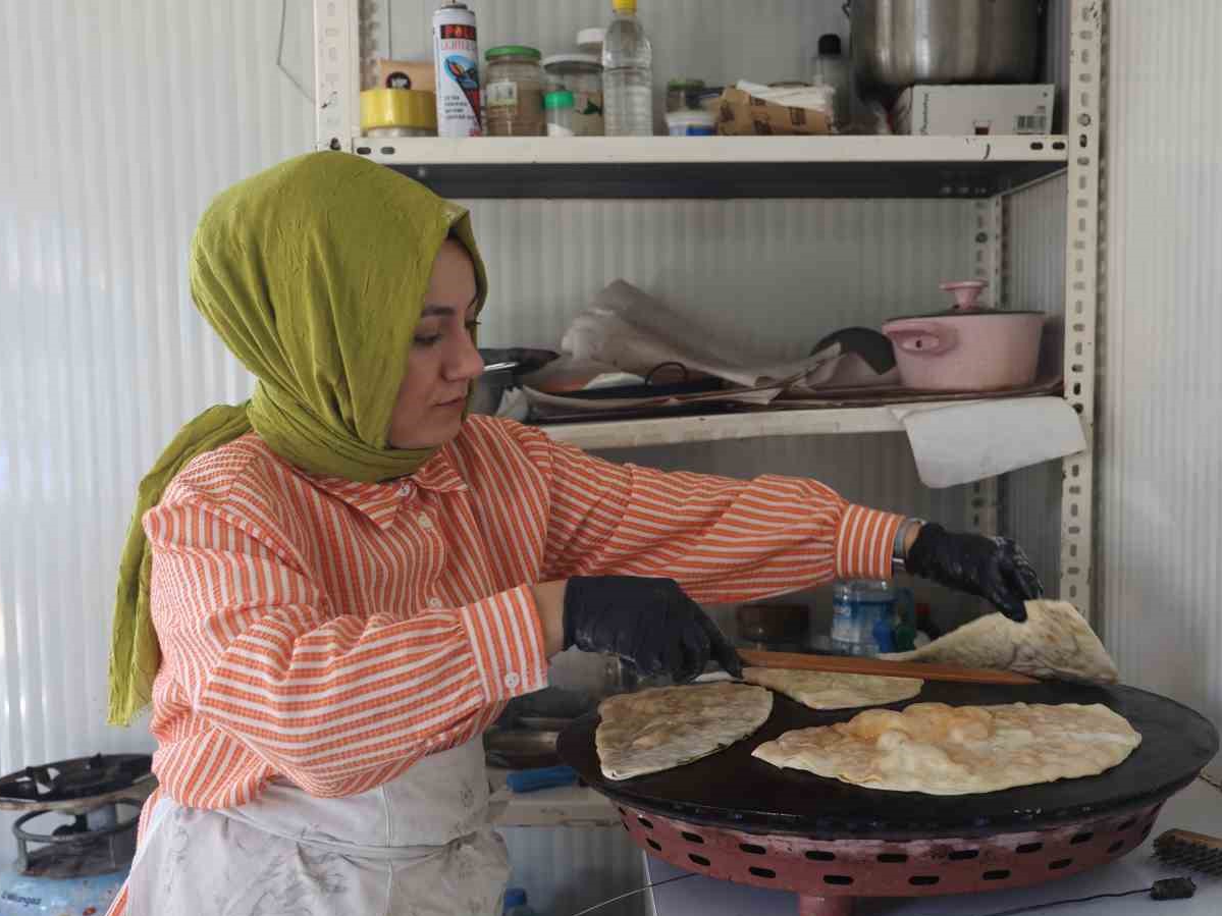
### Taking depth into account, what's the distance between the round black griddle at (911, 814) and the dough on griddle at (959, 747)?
Roughly 0.6 ft.

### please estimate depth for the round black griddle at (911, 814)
Roughly 5.5 ft.

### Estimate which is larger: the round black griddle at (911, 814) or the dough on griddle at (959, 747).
The round black griddle.

